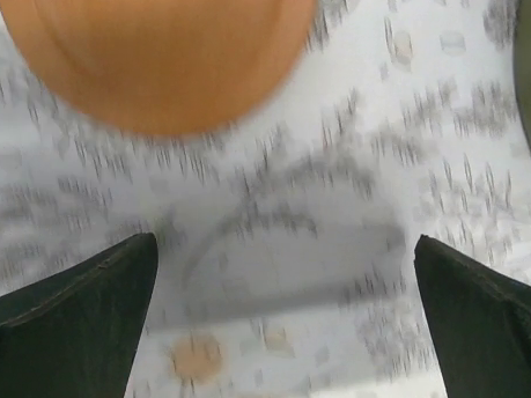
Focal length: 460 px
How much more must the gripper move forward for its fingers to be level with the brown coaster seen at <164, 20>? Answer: 4 centimetres
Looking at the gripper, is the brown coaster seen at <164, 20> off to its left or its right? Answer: Left
